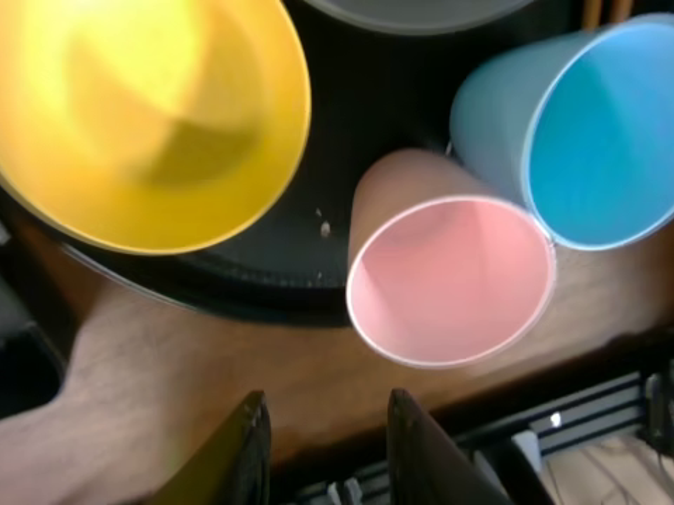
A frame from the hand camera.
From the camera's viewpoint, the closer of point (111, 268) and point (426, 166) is point (426, 166).
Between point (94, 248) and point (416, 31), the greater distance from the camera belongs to point (94, 248).
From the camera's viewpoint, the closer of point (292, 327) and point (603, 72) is point (603, 72).
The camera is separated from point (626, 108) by 0.18 m.
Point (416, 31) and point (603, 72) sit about 0.07 m from each other.
